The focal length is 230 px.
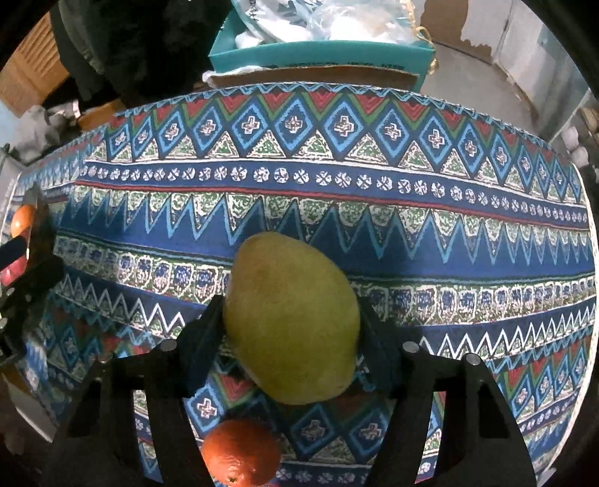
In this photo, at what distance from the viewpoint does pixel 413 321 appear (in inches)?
4.86

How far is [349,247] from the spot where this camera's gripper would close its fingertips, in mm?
51

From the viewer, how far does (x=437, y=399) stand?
0.342 ft

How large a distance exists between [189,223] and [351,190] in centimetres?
11.4

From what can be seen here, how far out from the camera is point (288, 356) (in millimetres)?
80

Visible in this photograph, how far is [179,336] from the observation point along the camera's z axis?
7.8 cm

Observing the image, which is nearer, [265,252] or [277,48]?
[265,252]

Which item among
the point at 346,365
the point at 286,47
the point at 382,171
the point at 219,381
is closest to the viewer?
the point at 346,365

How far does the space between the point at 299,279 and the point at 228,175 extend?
10.6cm

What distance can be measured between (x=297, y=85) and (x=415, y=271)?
16.4 centimetres

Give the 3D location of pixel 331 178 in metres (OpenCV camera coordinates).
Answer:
(0.028, -0.043, 0.150)

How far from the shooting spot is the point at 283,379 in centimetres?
8.1

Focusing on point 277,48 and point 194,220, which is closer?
point 194,220

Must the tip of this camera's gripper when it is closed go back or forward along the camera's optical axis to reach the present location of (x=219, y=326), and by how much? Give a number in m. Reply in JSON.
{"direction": "back", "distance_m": 0.033}

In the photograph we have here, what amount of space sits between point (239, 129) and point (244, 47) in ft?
0.985

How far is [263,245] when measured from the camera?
0.330ft

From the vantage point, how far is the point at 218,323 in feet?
0.313

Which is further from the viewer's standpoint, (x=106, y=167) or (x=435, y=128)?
(x=106, y=167)

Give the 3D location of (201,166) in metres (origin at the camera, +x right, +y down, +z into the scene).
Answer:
(-0.068, -0.058, 0.163)

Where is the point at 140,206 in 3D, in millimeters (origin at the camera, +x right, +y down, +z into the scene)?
(-122, -29, 159)

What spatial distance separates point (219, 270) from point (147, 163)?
12.0 cm

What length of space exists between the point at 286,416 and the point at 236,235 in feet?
0.403

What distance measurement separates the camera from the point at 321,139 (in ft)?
0.500

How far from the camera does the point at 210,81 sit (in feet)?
0.982

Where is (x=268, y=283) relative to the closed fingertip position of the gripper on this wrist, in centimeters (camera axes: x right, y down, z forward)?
(-0.9, -2.1, -4.1)

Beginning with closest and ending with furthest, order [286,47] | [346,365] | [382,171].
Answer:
[346,365]
[382,171]
[286,47]

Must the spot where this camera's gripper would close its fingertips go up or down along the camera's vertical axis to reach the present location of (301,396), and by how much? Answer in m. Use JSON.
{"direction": "down", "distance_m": 0.029}
